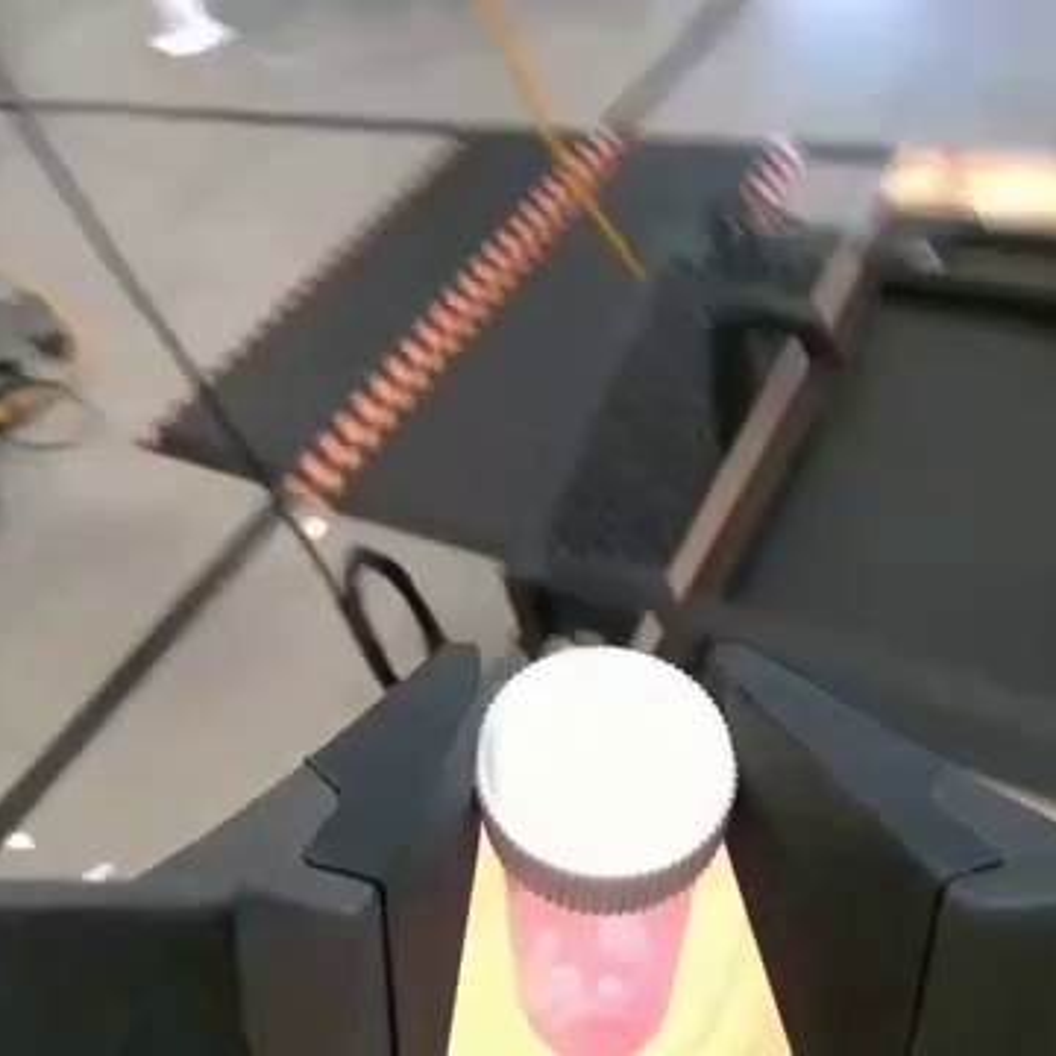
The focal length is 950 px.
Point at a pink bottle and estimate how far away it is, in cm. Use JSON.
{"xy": [605, 746], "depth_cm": 9.6}
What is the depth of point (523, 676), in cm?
10.3
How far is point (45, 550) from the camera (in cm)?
195.8
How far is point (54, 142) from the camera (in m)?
3.464
